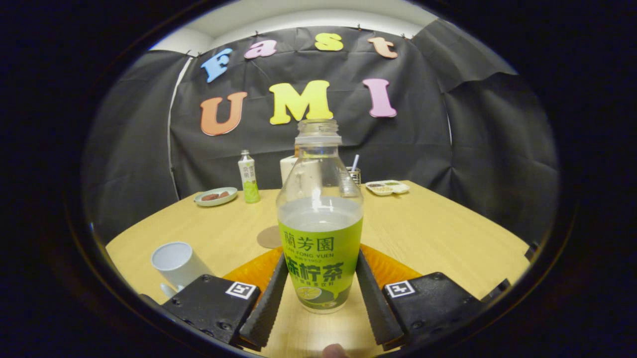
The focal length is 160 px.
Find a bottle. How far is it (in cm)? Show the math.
Location: (319, 199)
Endpoints: (278, 216), (362, 216)
Span in pixels = 362 − 278 = 84 px
Physical span ≈ 5.9 cm
Depth = focal length × physical span / span in pixels = 160 × 5.9 / 84 = 11.2 cm
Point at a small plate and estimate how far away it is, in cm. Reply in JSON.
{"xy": [204, 203], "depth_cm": 49.0}
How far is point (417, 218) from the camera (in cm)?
35.4
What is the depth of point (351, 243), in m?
0.105
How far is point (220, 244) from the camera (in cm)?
27.2
